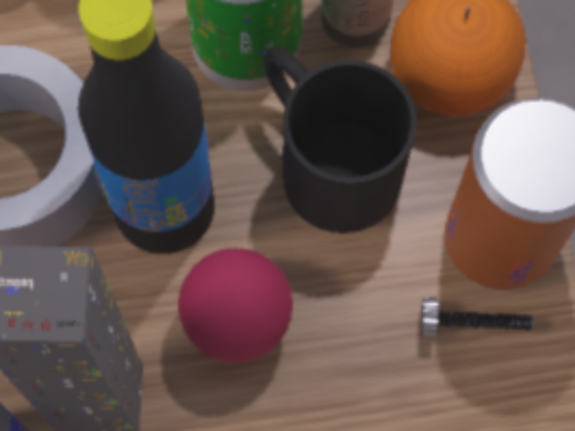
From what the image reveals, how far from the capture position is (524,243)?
65.1 centimetres

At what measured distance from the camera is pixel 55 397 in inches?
23.87

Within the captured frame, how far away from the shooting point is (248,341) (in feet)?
2.19

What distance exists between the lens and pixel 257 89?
0.77 m

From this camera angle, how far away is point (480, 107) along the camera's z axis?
2.405 ft

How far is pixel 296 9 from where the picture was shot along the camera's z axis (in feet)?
2.36

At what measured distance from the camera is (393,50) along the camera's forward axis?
2.412 feet

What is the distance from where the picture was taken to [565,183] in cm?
62.3
